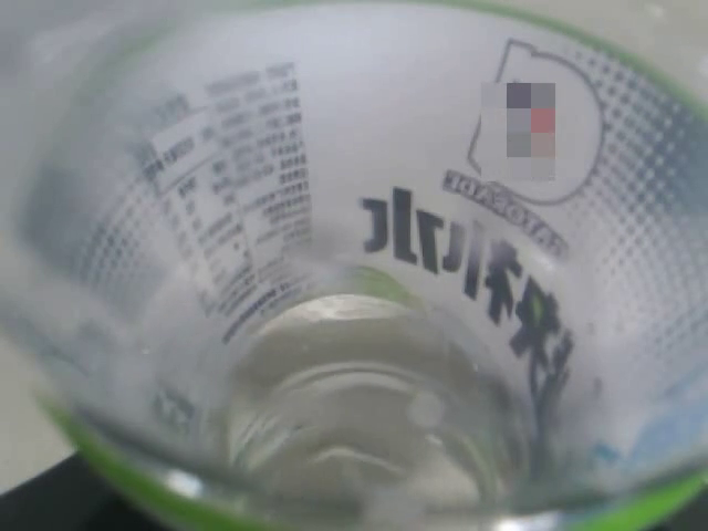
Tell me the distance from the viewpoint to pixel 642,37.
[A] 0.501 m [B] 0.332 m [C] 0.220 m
[B]
